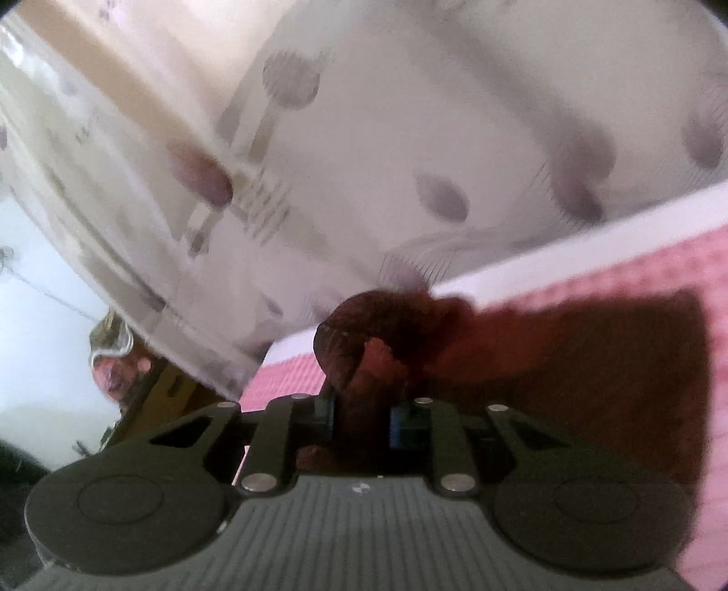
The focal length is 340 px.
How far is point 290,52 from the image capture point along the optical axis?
0.964 ft

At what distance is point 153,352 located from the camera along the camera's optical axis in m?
1.150

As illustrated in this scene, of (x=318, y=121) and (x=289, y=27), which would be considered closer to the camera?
(x=289, y=27)

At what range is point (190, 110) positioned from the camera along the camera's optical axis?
38.5 cm

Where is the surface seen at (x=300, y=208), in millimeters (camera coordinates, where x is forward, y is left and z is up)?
(476, 89, 146)

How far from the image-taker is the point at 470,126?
0.974ft

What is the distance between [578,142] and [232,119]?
0.420m

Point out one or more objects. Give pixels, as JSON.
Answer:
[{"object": "pink checked cloth", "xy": [683, 254]}, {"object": "small dark maroon garment", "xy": [568, 363]}]

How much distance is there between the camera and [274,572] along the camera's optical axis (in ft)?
0.118

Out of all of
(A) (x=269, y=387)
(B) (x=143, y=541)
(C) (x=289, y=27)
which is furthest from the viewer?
(A) (x=269, y=387)

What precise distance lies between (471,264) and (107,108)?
60.0 cm

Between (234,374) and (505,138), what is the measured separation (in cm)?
118.5

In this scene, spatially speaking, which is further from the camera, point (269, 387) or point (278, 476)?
point (269, 387)

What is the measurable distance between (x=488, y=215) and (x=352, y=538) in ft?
1.286

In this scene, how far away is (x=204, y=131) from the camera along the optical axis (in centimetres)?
40.6

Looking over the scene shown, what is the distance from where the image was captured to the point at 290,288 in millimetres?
668

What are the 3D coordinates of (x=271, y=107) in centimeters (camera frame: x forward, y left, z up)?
(36.1, 11.3, 25.2)

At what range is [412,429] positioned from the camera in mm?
88
